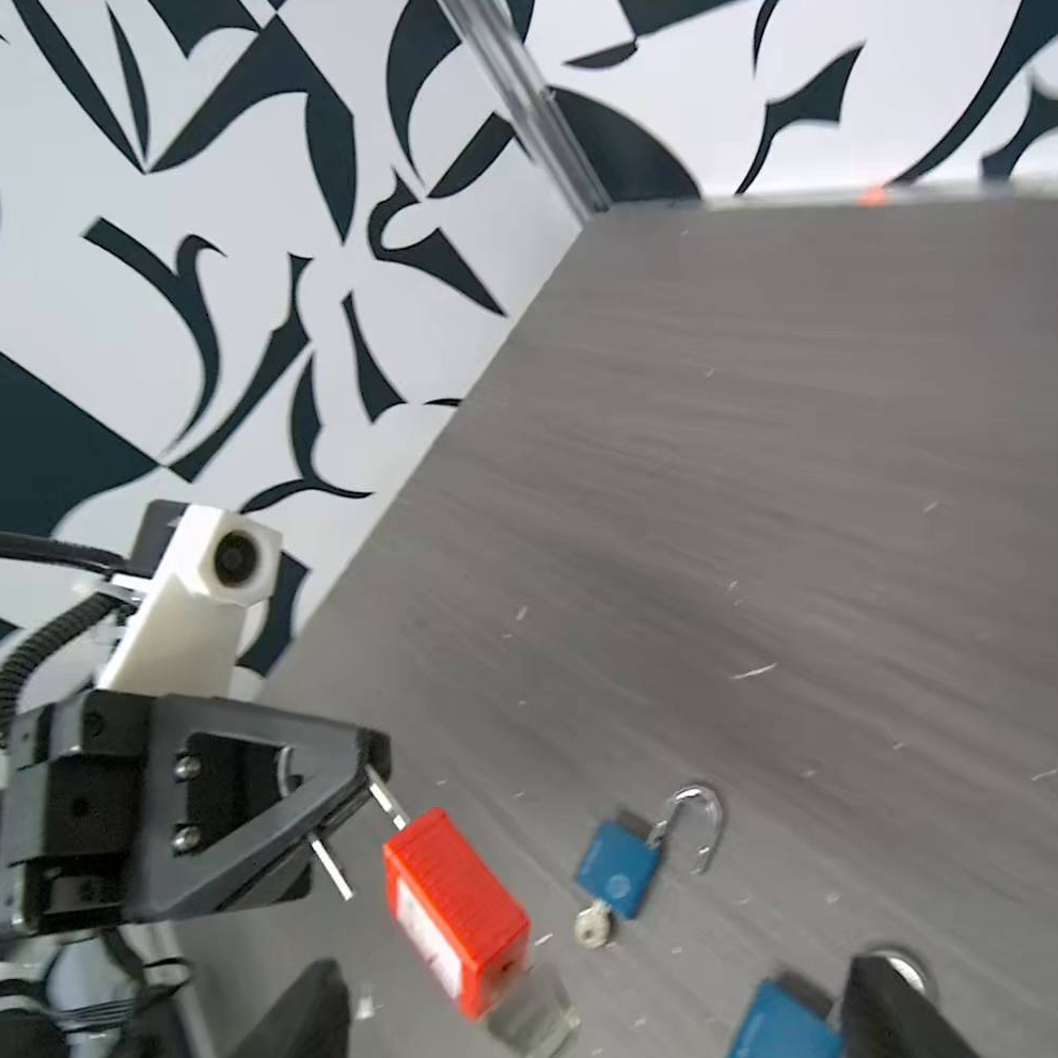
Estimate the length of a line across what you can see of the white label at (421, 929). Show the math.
Real size ≈ 3.0 cm
Edges: (397, 894), (460, 986)
Size in the image = √((460 − 397)² + (986 − 894)²) = 112 px
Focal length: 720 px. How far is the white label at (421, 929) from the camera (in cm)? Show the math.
Distance from the camera = focal length × real size ÷ size in the image = 720 × 3.0 ÷ 112 = 19.3 cm
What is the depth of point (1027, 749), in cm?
30.4
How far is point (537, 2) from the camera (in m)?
0.64
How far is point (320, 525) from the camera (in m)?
0.73
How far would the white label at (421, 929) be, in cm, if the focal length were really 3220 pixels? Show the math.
Distance from the camera = focal length × real size ÷ size in the image = 3220 × 3.0 ÷ 112 = 86.2 cm
